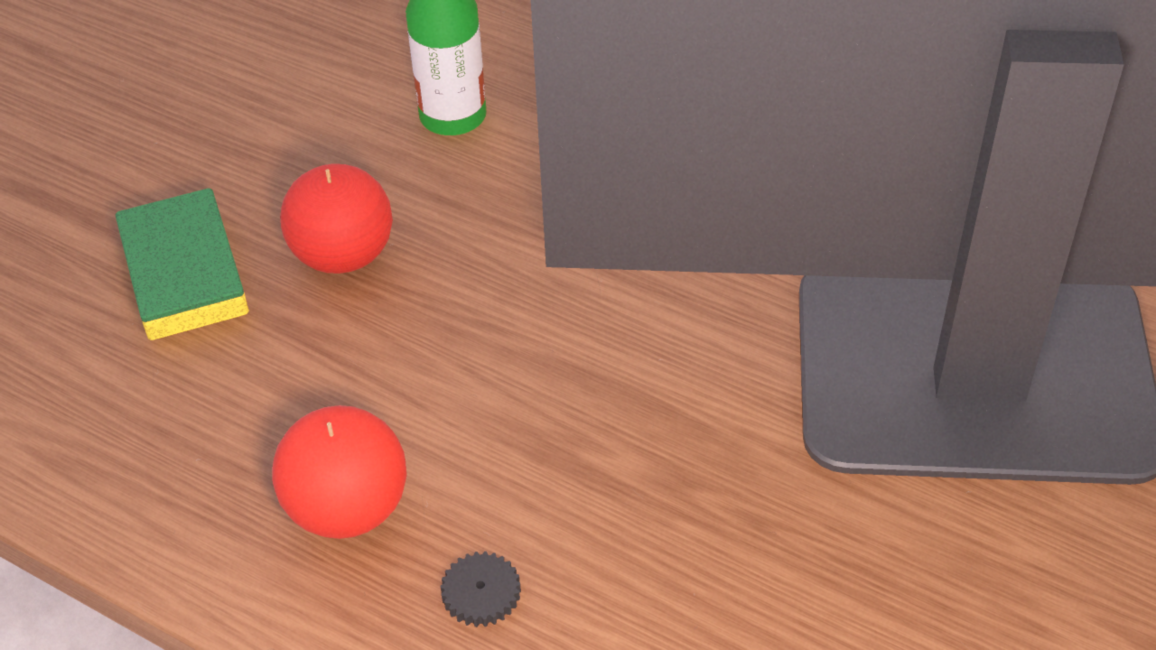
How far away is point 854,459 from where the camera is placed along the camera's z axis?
1.001 metres

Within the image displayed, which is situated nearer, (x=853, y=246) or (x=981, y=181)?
(x=981, y=181)

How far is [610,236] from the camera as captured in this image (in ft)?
3.209

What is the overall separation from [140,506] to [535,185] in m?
0.358

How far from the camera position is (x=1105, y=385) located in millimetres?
1033

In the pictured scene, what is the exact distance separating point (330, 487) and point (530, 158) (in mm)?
352

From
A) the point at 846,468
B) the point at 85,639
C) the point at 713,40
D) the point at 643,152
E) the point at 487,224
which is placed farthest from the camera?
the point at 85,639

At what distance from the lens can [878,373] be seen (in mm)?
1044

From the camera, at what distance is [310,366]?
3.517ft

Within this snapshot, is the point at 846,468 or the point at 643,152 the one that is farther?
the point at 846,468

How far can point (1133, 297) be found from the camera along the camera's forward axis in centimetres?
108.1

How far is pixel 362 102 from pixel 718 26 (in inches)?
17.71

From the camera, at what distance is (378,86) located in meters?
1.251

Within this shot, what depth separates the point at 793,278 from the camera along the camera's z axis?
43.79 inches

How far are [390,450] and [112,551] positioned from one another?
0.594 feet

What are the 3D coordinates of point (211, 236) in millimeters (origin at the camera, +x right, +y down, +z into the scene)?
(-247, -59, 1116)

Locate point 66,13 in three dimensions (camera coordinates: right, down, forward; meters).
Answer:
(-0.406, -0.247, 1.317)
